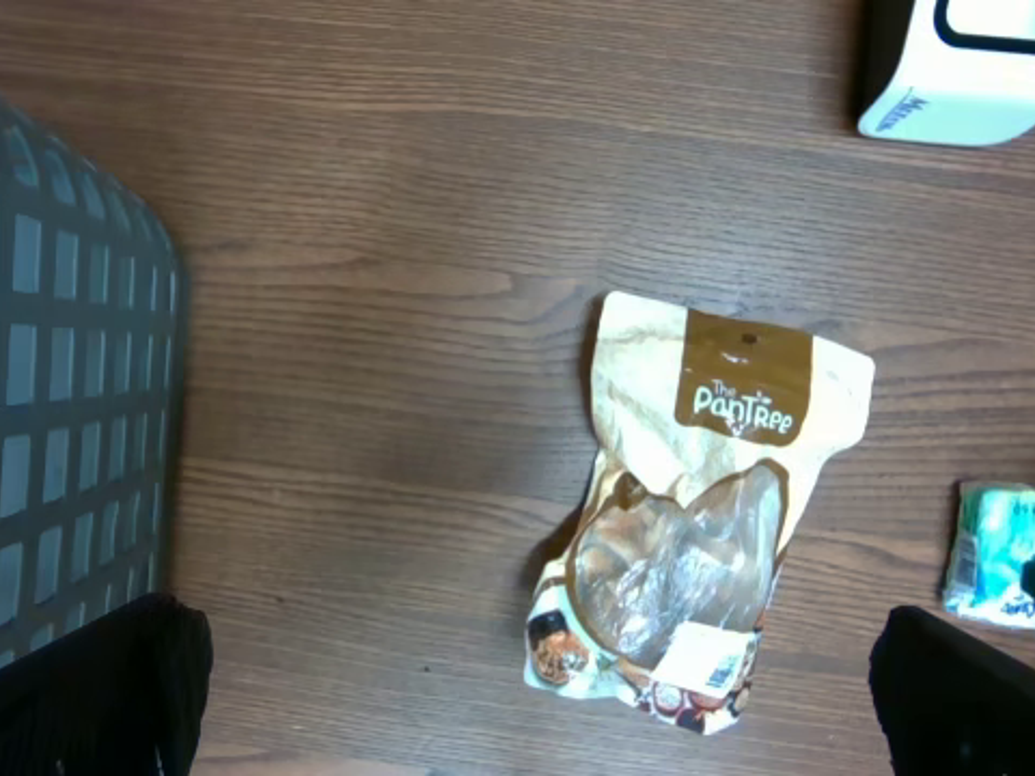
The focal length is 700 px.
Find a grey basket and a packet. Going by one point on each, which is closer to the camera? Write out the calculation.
Grey basket: at (14, 283), depth ~ 22.4 cm
Packet: at (727, 397), depth ~ 35.3 cm
Compare the depths: 22.4 < 35.3
Closer to the camera: grey basket
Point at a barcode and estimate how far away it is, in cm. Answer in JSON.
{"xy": [723, 671], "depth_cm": 37.3}
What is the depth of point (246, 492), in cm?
39.4
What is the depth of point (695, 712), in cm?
37.5
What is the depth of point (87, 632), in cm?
7.8
